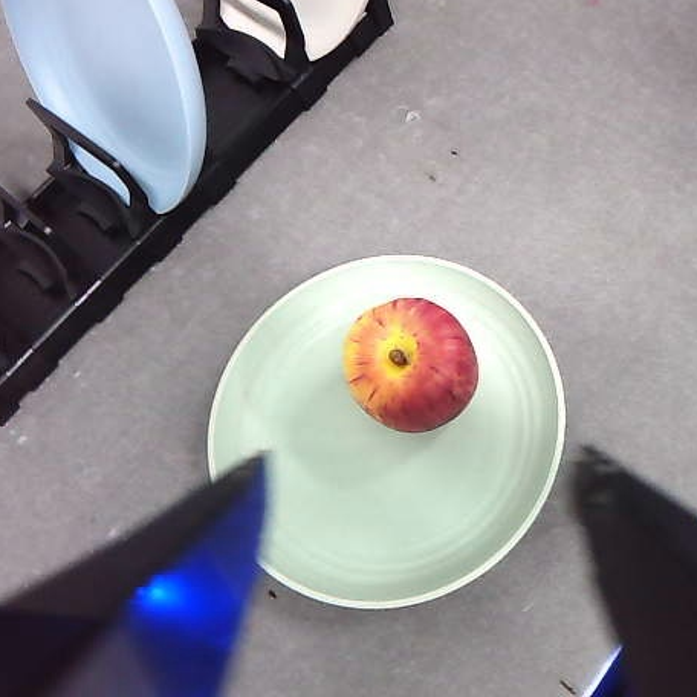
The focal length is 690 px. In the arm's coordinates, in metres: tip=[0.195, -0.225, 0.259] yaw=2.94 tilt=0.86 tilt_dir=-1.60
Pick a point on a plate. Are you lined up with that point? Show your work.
Plate: at (385, 517)
Where the gripper would land if it went straight down: (520, 617)
Gap right in the image ≈ -0.070 m
Gap up in the image ≈ 0.051 m
Image right, in the arm's axes = (cos(yaw), sin(yaw)) = (cos(2.94), sin(2.94)) = (-0.980, 0.200)
Image up, in the arm's axes = (-sin(yaw), cos(yaw)) = (-0.200, -0.980)
Move = gap right × image right + gap up × image up = -0.070 × (-0.980, 0.200) + 0.051 × (-0.200, -0.980) = (0.058, -0.064) m
New position = tip + move = (0.195, -0.225) + (0.058, -0.064) = (0.253, -0.289) m
Length of the move = √(0.058² + (-0.064)²) = 0.086 m
Lined up (within 0.02 m)? 0.086 ≥ 0.02, so no
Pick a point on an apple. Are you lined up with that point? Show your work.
Apple: at (408, 353)
Where the gripper would land if it went straight down: (520, 617)
Gap right in the image ≈ -0.046 m
Gap up in the image ≈ 0.124 m
Image right, in the arm's axes = (cos(yaw), sin(yaw)) = (cos(2.94), sin(2.94)) = (-0.980, 0.200)
Image up, in the arm's axes = (-sin(yaw), cos(yaw)) = (-0.200, -0.980)
Move = gap right × image right + gap up × image up = -0.046 × (-0.980, 0.200) + 0.124 × (-0.200, -0.980) = (0.020, -0.131) m
New position = tip + move = (0.195, -0.225) + (0.020, -0.131) = (0.215, -0.356) m
Length of the move = √(0.020² + (-0.131)²) = 0.133 m
Lined up (within 0.02 m)? 0.133 ≥ 0.02, so no
